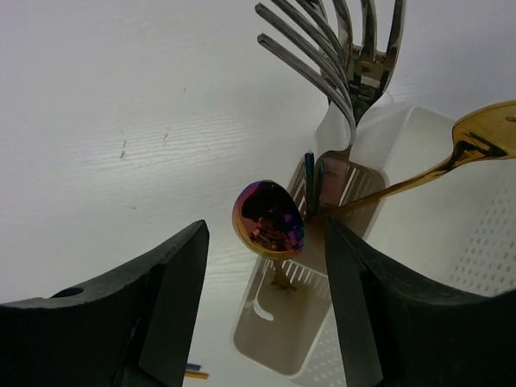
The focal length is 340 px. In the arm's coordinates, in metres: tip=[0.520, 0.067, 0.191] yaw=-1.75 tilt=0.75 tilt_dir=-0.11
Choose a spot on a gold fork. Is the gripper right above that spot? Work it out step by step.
Gold fork: pixel (509, 132)
Going straight down, the gripper lands at: (265, 226)
Gap right in the picture ~ 0.073 m
Gap up in the picture ~ 0.039 m
Picture right, in the arm's axes = (cos(yaw), sin(yaw)) = (cos(-1.75), sin(-1.75)) = (-0.178, -0.984)
Picture up, in the arm's axes = (-sin(yaw), cos(yaw)) = (0.984, -0.178)
Move = gap right * picture right + gap up * picture up = 0.073 * (-0.178, -0.984) + 0.039 * (0.984, -0.178) = (0.025, -0.079) m
New position = tip + move = (0.520, 0.067) + (0.025, -0.079) = (0.545, -0.012) m
Distance to move = sqrt(0.025**2 + (-0.079)**2) = 0.083 m
Lined up (within 0.02 m)? 0.083 >= 0.02, so no
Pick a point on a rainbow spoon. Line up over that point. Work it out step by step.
Rainbow spoon: pixel (268, 219)
Going straight down, the gripper lands at: (265, 226)
Gap right in the picture ~ 0.001 m
Gap up in the picture ~ 0.003 m
Picture right, in the arm's axes = (cos(yaw), sin(yaw)) = (cos(-1.75), sin(-1.75)) = (-0.178, -0.984)
Picture up, in the arm's axes = (-sin(yaw), cos(yaw)) = (0.984, -0.178)
Move = gap right * picture right + gap up * picture up = 0.001 * (-0.178, -0.984) + 0.003 * (0.984, -0.178) = (0.003, -0.002) m
New position = tip + move = (0.520, 0.067) + (0.003, -0.002) = (0.523, 0.065) m
Distance to move = sqrt(0.003**2 + (-0.002)**2) = 0.004 m
Lined up to begin with (within 0.02 m)? 0.004 < 0.02, so yes
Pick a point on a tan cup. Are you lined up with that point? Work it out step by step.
Tan cup: pixel (285, 318)
Going straight down, the gripper lands at: (265, 226)
Gap right in the picture ~ 0.004 m
Gap up in the picture ~ -0.078 m
Picture right, in the arm's axes = (cos(yaw), sin(yaw)) = (cos(-1.75), sin(-1.75)) = (-0.178, -0.984)
Picture up, in the arm's axes = (-sin(yaw), cos(yaw)) = (0.984, -0.178)
Move = gap right * picture right + gap up * picture up = 0.004 * (-0.178, -0.984) + (-0.078) * (0.984, -0.178) = (-0.077, 0.010) m
New position = tip + move = (0.520, 0.067) + (-0.077, 0.010) = (0.443, 0.077) m
Distance to move = sqrt((-0.077)**2 + 0.010**2) = 0.078 m
Lined up (within 0.02 m)? 0.078 >= 0.02, so no
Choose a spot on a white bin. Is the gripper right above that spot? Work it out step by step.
White bin: pixel (509, 240)
Going straight down, the gripper lands at: (265, 226)
Gap right in the picture ~ 0.164 m
Gap up in the picture ~ -0.037 m
Picture right, in the arm's axes = (cos(yaw), sin(yaw)) = (cos(-1.75), sin(-1.75)) = (-0.178, -0.984)
Picture up, in the arm's axes = (-sin(yaw), cos(yaw)) = (0.984, -0.178)
Move = gap right * picture right + gap up * picture up = 0.164 * (-0.178, -0.984) + (-0.037) * (0.984, -0.178) = (-0.066, -0.155) m
New position = tip + move = (0.520, 0.067) + (-0.066, -0.155) = (0.454, -0.088) m
Distance to move = sqrt((-0.066)**2 + (-0.155)**2) = 0.168 m
Lined up (within 0.02 m)? 0.168 >= 0.02, so no
